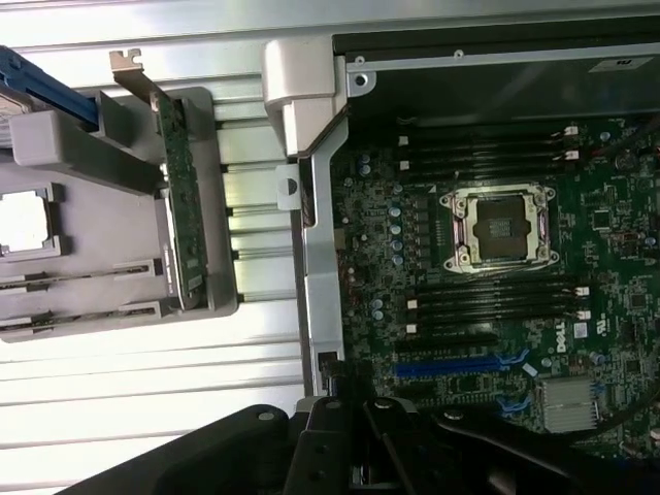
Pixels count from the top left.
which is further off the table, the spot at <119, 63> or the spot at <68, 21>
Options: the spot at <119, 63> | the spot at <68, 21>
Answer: the spot at <119, 63>
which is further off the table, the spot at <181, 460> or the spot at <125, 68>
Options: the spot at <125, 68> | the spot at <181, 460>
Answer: the spot at <181, 460>
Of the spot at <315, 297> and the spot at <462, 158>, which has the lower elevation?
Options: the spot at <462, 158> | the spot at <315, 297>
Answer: the spot at <462, 158>
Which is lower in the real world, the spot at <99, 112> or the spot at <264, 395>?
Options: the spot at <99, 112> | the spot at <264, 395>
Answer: the spot at <264, 395>
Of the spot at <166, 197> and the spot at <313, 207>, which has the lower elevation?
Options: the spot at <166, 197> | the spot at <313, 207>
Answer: the spot at <166, 197>
